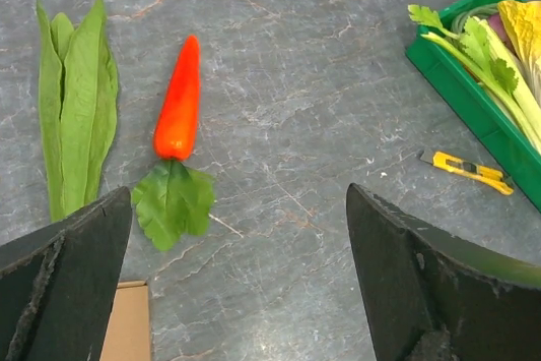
To bring the orange carrot to the long green leaf, should the robot move it toward the left or the right side of the image?

left

Compared with 17 millimetres, is the orange carrot narrower? Reply YES or NO.

NO

